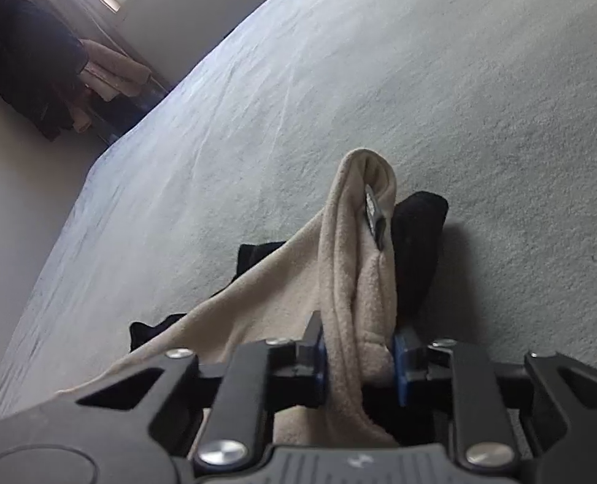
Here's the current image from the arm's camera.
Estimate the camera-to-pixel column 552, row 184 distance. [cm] ~17.1 centimetres
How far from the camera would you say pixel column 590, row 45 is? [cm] ~19.0 centimetres
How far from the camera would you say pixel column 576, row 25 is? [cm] ~20.5 centimetres
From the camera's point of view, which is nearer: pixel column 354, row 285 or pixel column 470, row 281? pixel column 354, row 285
